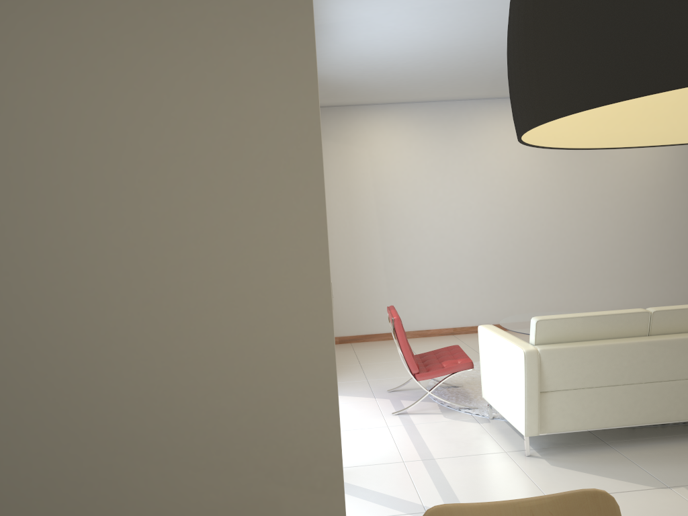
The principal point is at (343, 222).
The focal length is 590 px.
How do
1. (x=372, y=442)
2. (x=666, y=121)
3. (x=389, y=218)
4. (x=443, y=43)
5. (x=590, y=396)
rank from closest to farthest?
(x=666, y=121) → (x=590, y=396) → (x=372, y=442) → (x=443, y=43) → (x=389, y=218)

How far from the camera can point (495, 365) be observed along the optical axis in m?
4.35

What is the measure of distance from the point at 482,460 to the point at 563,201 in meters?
5.16

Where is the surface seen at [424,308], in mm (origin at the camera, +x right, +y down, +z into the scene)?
(1089, 1165, 8071)

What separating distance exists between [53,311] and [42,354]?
0.50ft

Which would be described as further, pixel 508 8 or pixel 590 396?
pixel 508 8

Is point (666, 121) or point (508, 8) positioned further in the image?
point (508, 8)

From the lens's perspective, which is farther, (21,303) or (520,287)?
(520,287)

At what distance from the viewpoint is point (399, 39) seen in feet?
17.2

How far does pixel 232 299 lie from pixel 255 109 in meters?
0.68

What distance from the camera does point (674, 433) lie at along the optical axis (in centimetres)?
416

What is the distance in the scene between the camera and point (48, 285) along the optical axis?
81.4 inches

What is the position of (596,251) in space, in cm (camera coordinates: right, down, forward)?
(351, 40, 826)

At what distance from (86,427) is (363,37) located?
13.0ft

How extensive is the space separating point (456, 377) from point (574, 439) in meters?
1.84

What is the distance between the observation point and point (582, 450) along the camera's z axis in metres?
3.96

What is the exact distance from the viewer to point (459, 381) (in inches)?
226

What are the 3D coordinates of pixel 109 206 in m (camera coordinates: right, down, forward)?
(-0.82, -0.06, 2.08)

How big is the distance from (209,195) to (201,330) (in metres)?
0.48

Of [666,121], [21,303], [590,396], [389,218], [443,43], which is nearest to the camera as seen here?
[666,121]

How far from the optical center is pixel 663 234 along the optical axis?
833cm

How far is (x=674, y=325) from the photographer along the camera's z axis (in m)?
3.93

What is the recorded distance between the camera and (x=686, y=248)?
8.36 metres
